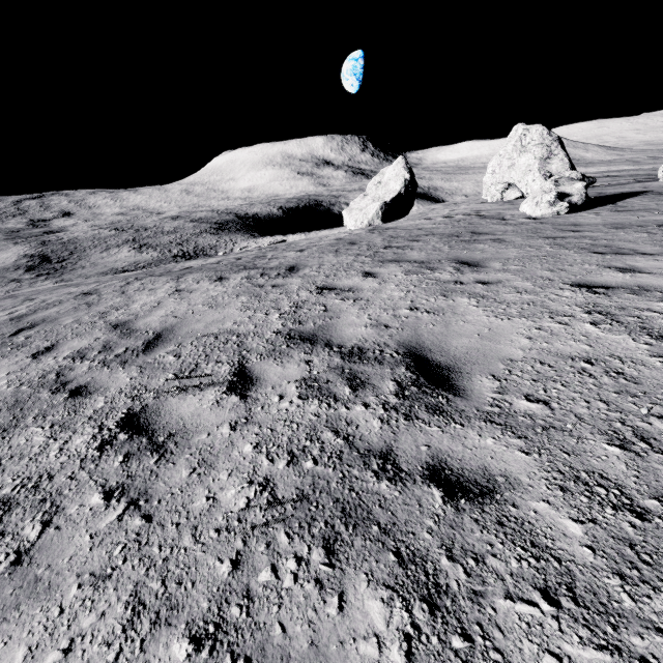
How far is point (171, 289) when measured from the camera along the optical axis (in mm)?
8570

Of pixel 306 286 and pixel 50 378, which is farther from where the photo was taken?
pixel 306 286

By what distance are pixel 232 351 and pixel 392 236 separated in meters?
9.12

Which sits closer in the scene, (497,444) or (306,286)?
(497,444)

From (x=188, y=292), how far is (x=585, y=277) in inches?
306

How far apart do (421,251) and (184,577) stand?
801 centimetres

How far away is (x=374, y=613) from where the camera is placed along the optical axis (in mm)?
1476

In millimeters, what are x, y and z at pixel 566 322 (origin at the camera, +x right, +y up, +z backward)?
(2653, 100, -3748)

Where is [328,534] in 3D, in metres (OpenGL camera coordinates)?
(-0.01, -1.13, -1.85)

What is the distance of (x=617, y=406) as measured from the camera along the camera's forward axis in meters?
2.45

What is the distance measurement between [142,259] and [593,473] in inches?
2998

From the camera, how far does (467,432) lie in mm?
2426

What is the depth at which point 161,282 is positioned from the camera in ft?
32.4

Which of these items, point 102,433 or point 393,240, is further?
point 393,240

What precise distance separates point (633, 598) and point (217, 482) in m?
2.26

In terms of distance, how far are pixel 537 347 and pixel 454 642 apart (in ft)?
9.17

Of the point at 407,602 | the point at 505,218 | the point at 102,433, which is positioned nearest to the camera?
the point at 407,602

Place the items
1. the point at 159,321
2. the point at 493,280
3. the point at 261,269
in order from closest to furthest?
1. the point at 493,280
2. the point at 159,321
3. the point at 261,269

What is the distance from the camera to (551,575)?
152 centimetres

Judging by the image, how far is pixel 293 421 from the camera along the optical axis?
282cm

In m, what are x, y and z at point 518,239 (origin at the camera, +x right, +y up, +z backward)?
(4.65, 2.28, -8.24)

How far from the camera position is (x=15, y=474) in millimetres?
2658

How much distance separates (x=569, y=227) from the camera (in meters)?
9.05
